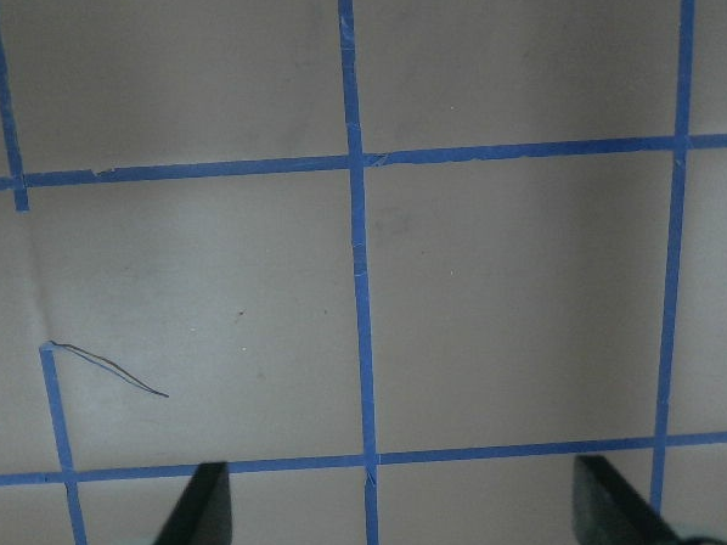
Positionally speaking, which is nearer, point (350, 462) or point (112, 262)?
point (112, 262)

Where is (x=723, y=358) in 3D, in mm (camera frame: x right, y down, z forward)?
(290, 69, 458)

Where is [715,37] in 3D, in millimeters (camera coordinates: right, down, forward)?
(251, -168, 402)

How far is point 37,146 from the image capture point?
1.326ft

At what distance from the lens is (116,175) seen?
41.1cm

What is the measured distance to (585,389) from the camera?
46.0 cm

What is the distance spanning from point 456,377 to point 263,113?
251 mm

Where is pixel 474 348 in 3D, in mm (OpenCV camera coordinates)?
(88, 60, 449)

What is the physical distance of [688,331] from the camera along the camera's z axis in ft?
1.48

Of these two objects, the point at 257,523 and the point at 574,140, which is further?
the point at 257,523

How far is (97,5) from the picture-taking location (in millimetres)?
384

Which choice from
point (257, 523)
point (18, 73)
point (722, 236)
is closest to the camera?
point (18, 73)

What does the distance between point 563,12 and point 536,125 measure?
3.08 inches

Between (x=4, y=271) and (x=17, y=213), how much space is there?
1.85 inches

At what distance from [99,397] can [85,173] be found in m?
0.18

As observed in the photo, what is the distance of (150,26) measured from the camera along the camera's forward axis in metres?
0.39

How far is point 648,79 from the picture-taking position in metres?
0.41

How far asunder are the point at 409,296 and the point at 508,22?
0.686 ft

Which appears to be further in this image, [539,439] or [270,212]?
[539,439]

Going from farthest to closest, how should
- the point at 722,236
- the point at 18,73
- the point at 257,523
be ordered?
the point at 257,523
the point at 722,236
the point at 18,73

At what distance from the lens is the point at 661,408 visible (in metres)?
0.47

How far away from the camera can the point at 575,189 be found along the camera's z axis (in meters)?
0.42

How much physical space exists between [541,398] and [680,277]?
5.60 inches
